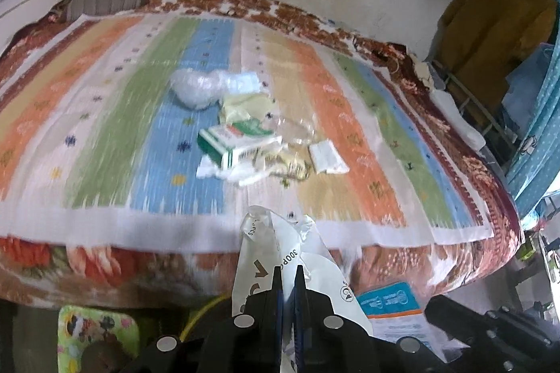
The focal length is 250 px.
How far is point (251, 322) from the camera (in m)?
0.078
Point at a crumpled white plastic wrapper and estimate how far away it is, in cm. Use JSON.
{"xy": [262, 255], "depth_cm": 14.6}
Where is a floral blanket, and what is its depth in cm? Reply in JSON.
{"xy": [444, 267], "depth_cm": 43.3}
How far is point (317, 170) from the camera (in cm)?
38.8
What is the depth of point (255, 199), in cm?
31.0
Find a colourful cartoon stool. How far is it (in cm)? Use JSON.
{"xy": [95, 343], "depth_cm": 33.2}
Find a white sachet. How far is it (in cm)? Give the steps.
Location: (328, 157)
Opposite edges: (313, 164), (339, 154)
Span in the image = √((339 - 313)² + (164 - 154)²) = 28 px
Actual span ≈ 4.7 cm
Distance = focal length · actual span / span in the image = 250 · 4.7 / 28 = 42.0 cm
